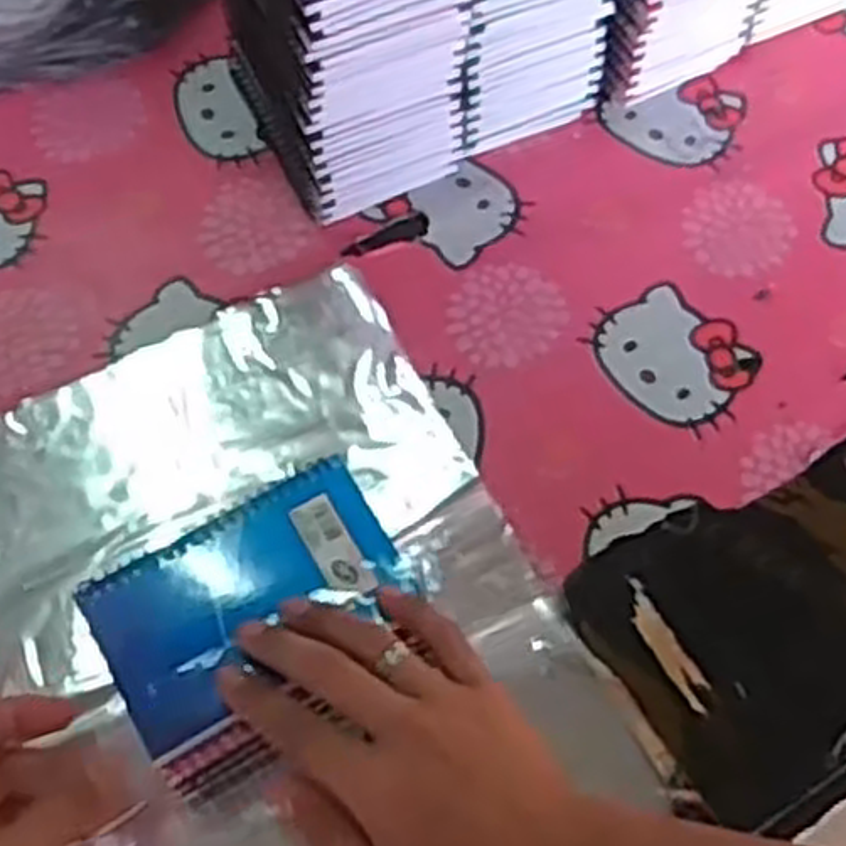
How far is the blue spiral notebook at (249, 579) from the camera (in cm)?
51.1
